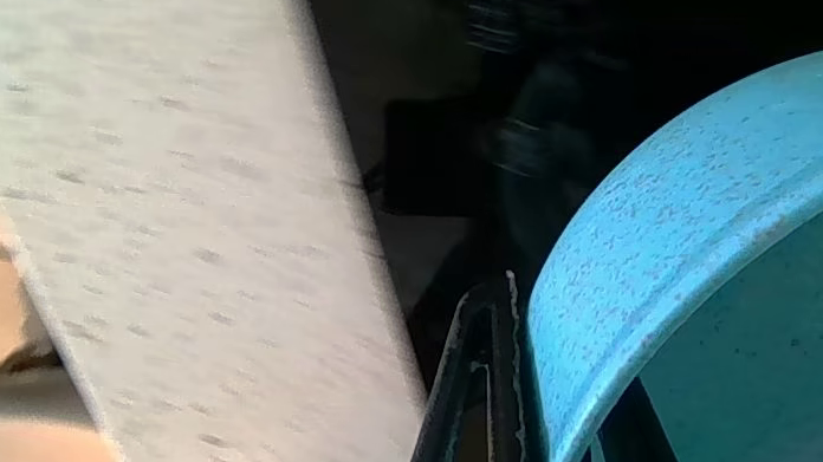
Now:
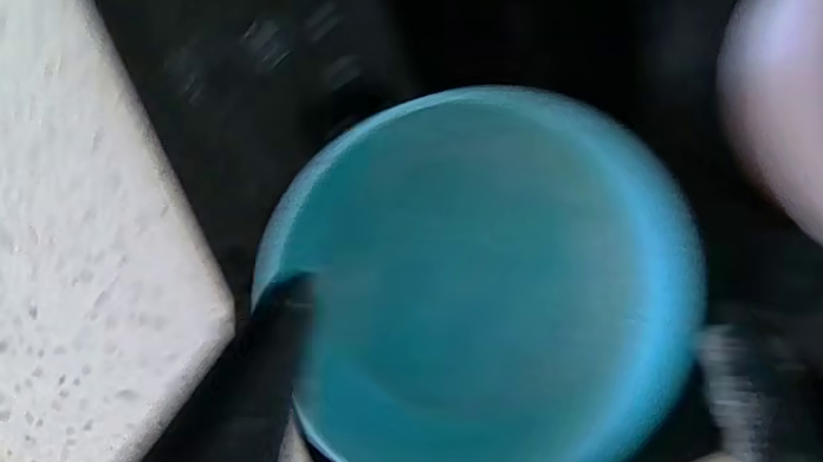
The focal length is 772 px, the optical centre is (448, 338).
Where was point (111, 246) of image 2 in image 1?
[197, 45]
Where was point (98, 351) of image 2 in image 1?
[171, 170]
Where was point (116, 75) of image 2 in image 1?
out of view
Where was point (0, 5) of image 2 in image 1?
out of view
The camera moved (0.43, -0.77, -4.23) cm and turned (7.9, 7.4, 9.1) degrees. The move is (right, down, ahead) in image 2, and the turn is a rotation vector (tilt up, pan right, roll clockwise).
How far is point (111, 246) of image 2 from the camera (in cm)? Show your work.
Same point in image 1: (197, 45)
Lens distortion: small
Without the rotation = (197, 45) rotated by (-7.9, -7.4, -9.1) degrees = (57, 200)
Shift in x = 57 − 111 = -54 px
Pixels from centre = 57 − 448 = -391 px
Depth = (focal length × move right − pixels from centre × move ahead) ÷ shift = (772 × 0.43 − (-391) × (-4.23)) ÷ (-54) = (331.96 − 1653.93) ÷ (-54) = -1321.97 ÷ (-54) = 24.5 cm
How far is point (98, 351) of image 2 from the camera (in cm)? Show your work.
Same point in image 1: (171, 170)
Lens distortion: small
Without the rotation = (171, 170) rotated by (-7.9, -7.4, -9.1) degrees = (42, 328)
Shift in x = 42 − 98 = -56 px
Pixels from centre = 42 − 448 = -406 px
Depth = (focal length × move right − pixels from centre × move ahead) ÷ shift = (772 × 0.43 − (-406) × (-4.23)) ÷ (-56) = (331.96 − 1717.38) ÷ (-56) = -1385.42 ÷ (-56) = 24.7 cm
